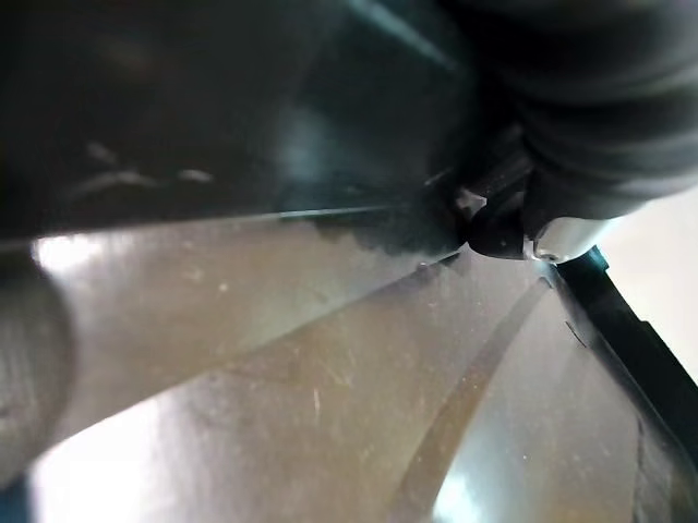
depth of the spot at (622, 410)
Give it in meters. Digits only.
0.137
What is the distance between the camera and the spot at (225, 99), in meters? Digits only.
0.050
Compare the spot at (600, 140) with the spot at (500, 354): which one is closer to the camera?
spot at (600, 140)
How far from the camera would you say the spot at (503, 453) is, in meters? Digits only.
0.085
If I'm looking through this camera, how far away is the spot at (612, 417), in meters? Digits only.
0.128
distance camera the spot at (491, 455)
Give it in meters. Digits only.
0.082
